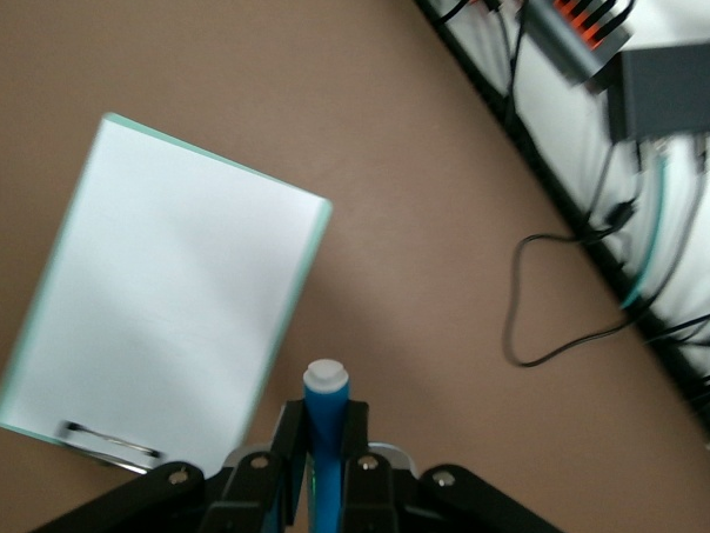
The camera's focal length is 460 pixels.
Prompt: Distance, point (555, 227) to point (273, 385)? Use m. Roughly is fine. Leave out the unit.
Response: 0.32

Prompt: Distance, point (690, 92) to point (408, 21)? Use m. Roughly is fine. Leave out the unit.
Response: 0.28

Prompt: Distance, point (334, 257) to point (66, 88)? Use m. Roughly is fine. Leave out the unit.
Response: 0.29

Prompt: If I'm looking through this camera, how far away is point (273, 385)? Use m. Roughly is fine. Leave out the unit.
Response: 0.44

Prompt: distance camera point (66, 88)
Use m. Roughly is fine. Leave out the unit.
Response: 0.41

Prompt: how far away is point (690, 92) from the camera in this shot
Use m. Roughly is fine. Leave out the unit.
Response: 0.43

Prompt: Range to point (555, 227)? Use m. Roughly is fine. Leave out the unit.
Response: 0.45

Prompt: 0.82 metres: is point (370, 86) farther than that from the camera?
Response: no

